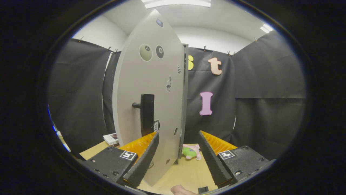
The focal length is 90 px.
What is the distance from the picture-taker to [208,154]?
96 millimetres

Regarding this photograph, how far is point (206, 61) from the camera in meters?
0.917

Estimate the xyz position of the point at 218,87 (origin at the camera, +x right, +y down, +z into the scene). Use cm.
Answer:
(48.1, -17.8, 91.9)

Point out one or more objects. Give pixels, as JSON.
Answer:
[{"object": "table", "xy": [186, 173]}]

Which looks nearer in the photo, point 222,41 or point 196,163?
point 196,163

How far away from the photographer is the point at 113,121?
878 mm

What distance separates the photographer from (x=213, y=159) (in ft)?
0.242

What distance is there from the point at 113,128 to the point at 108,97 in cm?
44.9

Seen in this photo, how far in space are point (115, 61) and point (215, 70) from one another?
132.6cm

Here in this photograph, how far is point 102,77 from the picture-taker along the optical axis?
81.9 centimetres

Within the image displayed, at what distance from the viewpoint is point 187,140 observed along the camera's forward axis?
0.975 meters

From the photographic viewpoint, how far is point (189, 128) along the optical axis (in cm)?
96.6

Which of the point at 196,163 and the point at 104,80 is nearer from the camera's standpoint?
the point at 196,163

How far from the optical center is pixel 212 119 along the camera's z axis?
3.095 feet

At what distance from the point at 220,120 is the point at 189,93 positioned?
516 mm

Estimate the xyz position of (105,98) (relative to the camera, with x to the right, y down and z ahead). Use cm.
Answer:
(-88.4, -3.3, 86.2)

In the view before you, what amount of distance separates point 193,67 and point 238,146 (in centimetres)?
132.7
